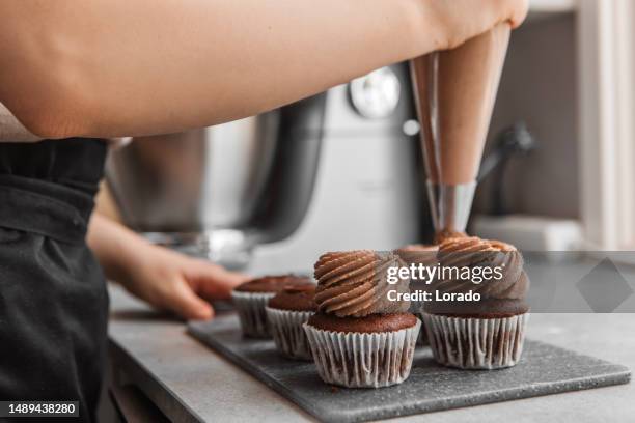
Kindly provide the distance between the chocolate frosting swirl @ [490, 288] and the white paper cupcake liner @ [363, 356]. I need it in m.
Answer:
About 0.096 meters.
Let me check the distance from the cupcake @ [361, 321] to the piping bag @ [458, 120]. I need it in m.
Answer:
approx 0.150 meters
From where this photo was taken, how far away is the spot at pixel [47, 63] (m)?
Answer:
Estimated at 0.601 meters.
